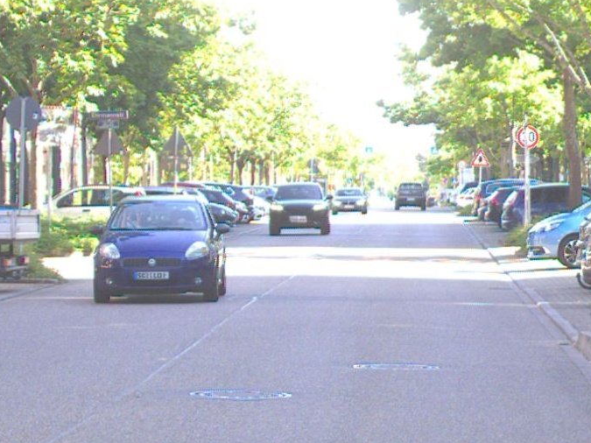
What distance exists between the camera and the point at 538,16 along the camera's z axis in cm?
6821

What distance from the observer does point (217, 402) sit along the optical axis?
71.4 ft

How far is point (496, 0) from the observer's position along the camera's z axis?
7273 centimetres

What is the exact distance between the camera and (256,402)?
21.8m

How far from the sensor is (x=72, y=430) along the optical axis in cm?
1914
